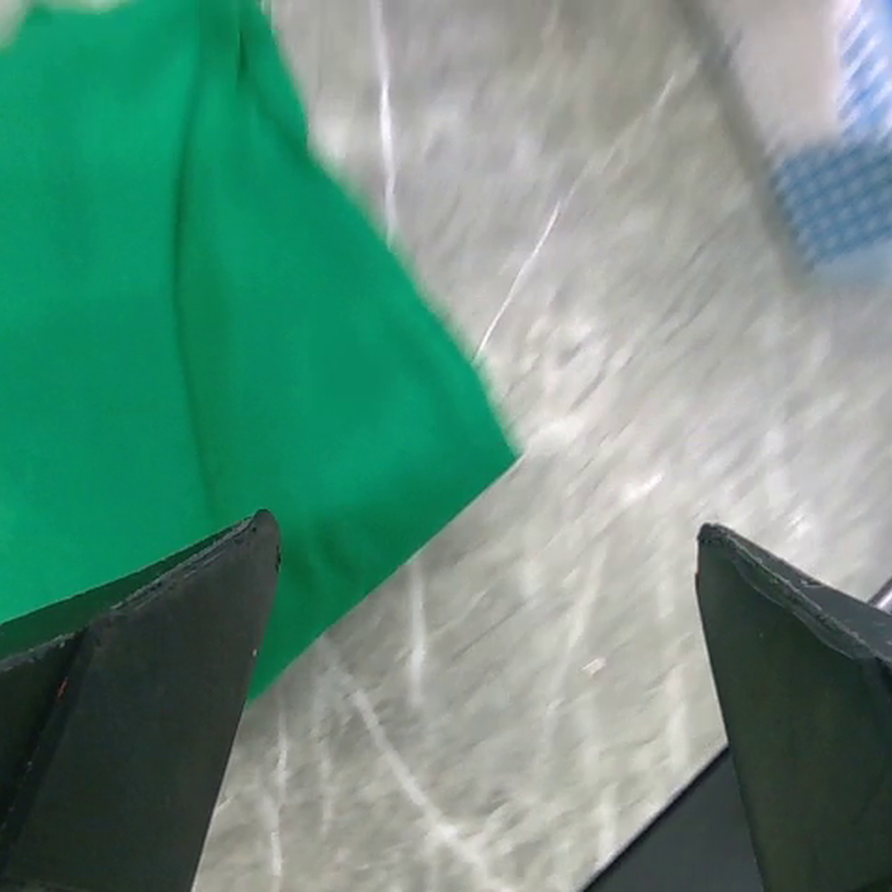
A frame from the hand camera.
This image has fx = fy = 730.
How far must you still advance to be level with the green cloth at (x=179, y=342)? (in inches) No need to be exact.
3 in.
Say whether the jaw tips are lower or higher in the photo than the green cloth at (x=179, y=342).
Lower.
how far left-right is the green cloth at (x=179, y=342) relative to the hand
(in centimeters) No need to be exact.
10 cm to the left.
